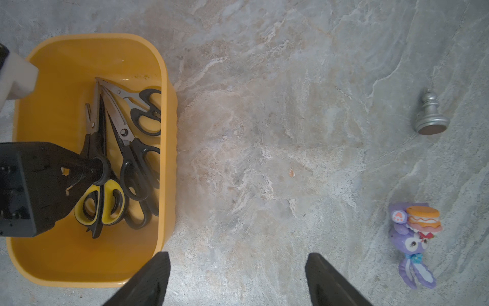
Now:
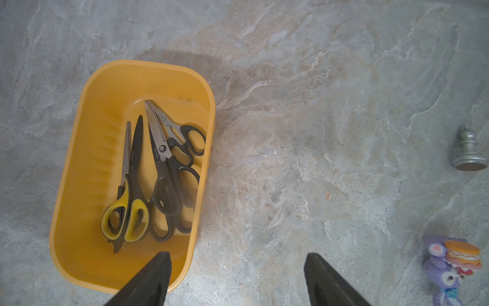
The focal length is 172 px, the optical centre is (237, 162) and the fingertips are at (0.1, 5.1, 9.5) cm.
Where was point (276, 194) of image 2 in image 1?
[239, 176]
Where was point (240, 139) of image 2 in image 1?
[198, 122]
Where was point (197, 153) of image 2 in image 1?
[155, 133]
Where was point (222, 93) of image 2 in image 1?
[176, 74]
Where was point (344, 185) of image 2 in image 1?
[308, 160]
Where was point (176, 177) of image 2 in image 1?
[142, 160]
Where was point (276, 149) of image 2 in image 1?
[237, 129]
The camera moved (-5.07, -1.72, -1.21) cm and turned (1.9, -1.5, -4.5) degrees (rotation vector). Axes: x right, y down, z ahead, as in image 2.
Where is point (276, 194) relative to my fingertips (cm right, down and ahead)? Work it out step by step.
Match in image 1: (239, 176)
Lens distortion: small
Corrected for the turn = (239, 176) rotated by (-1.9, 1.5, 4.5) degrees = (242, 182)
Parallax in x = 242 - 276 = -34 px
Pixels from centre = 242 - 237 = 5 px
Depth = (focal length × move right - pixels from centre × move ahead) / parallax = (172 × (-5.07) - 5 × (-1.21)) / (-34) = (-872.04 - (-6.05)) / (-34) = -865.99 / (-34) = 25.5 cm
Right of the camera ≈ 5.9 cm
Down from the camera ≈ 4.5 cm
From the fingertips = (right, down, depth) - fingertips = (5.9, 4.5, 25.5) - (0.1, 5.1, 9.5) = (5.8, -0.6, 16.0) cm
Between the fingers? no
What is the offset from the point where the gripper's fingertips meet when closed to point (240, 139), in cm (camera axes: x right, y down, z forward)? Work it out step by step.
Match in image 1: (198, 122)
Lens distortion: small
Corrected for the turn = (198, 122) rotated by (-1.9, 1.5, 4.5) degrees = (206, 125)
Parallax in x = 206 - 240 = -34 px
Pixels from centre = 206 - 237 = -31 px
Depth = (focal length × move right - pixels from centre × move ahead) / parallax = (172 × (-5.07) - (-31) × (-1.21)) / (-34) = (-872.04 - 37.51) / (-34) = -909.55 / (-34) = 26.8 cm
Right of the camera ≈ 0.5 cm
Down from the camera ≈ -3.2 cm
From the fingertips = (right, down, depth) - fingertips = (0.5, -3.2, 26.8) - (0.1, 5.1, 9.5) = (0.4, -8.3, 17.3) cm
Between the fingers? no
